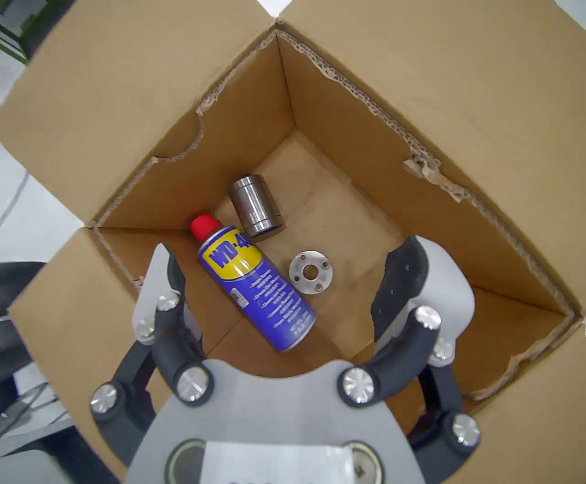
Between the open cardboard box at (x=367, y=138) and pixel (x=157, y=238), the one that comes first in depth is the open cardboard box at (x=367, y=138).
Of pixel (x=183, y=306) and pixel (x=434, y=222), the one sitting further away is pixel (x=434, y=222).
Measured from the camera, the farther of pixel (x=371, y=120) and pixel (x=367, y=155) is pixel (x=367, y=155).
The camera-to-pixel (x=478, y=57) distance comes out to 11.7 centimetres.
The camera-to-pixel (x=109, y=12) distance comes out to 15.3 centimetres.
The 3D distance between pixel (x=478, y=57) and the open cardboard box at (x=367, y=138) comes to 8.2 centimetres.
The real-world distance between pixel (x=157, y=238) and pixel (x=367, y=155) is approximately 23.9 centimetres.
